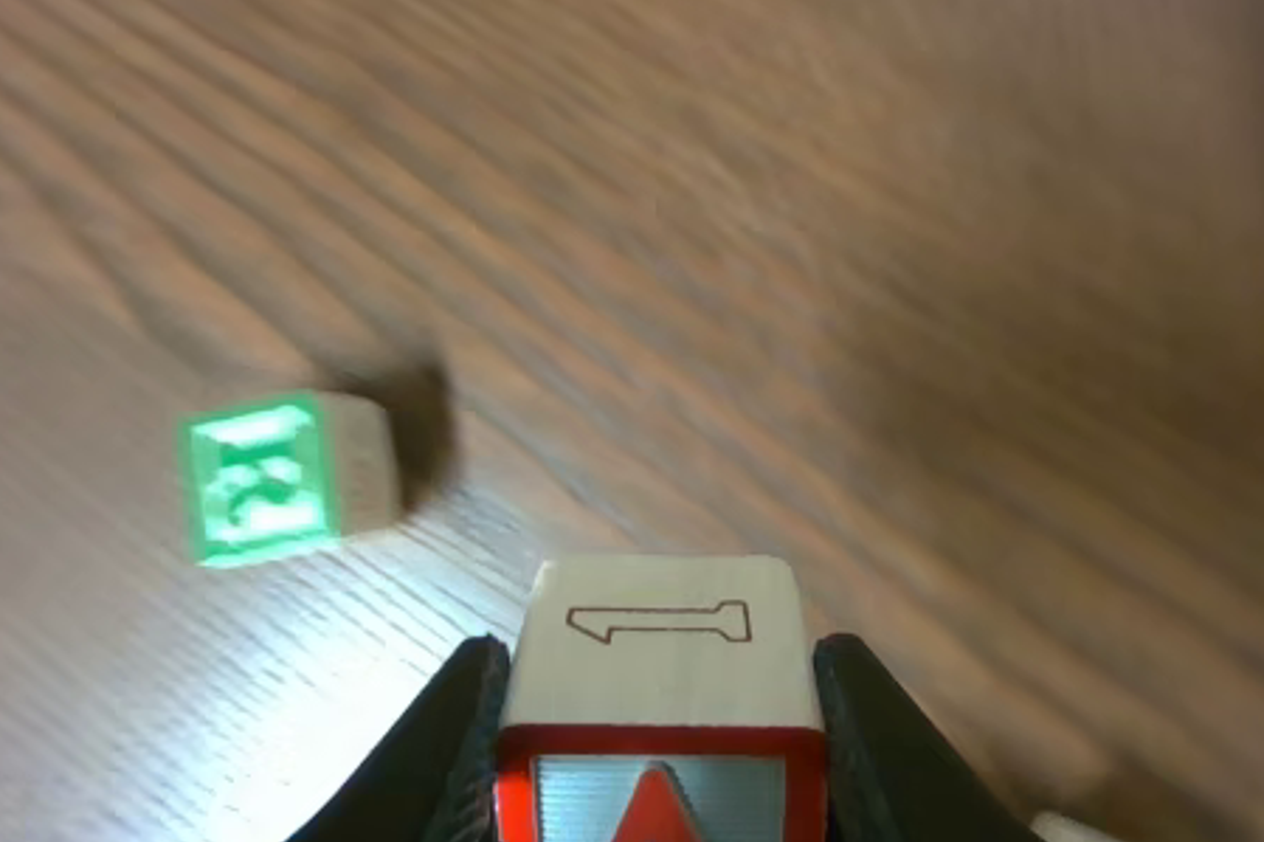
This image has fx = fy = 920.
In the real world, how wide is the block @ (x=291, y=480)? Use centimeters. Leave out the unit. 4.1
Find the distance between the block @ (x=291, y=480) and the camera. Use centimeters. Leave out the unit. 17.5
